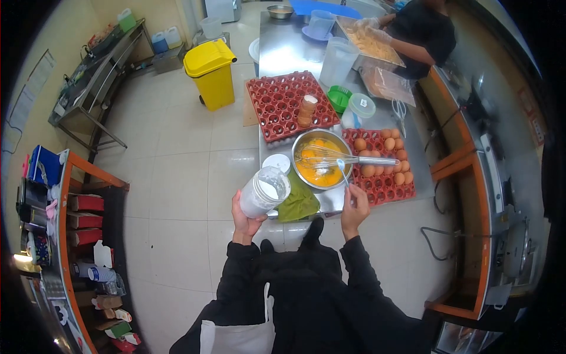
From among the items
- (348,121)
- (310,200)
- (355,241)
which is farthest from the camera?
(348,121)

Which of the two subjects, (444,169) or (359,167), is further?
(444,169)

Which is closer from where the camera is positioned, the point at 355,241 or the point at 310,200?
the point at 355,241

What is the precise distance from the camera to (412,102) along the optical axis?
2.359ft

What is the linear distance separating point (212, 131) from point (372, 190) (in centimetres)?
147.6

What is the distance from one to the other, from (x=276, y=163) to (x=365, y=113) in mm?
360

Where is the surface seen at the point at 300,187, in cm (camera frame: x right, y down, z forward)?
(6.8, 3.7, 57.1)

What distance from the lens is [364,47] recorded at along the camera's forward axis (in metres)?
0.839

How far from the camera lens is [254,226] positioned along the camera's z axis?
0.465m

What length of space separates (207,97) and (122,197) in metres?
1.205

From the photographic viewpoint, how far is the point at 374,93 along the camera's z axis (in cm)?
71.5

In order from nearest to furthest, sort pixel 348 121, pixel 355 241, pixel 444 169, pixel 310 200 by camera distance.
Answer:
pixel 355 241
pixel 310 200
pixel 348 121
pixel 444 169

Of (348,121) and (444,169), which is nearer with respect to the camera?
(348,121)

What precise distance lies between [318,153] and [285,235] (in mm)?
943

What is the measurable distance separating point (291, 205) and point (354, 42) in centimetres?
107.0

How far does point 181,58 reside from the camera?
1641 mm

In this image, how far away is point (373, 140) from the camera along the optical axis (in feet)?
2.067

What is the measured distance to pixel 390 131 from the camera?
2.046 ft

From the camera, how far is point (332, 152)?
24.11 inches

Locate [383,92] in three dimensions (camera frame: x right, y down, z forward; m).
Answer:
(0.500, -0.400, 0.703)

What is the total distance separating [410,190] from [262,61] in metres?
0.893

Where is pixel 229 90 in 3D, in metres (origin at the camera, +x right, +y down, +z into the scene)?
(-0.459, -0.781, 1.511)

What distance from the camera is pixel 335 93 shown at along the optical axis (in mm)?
713
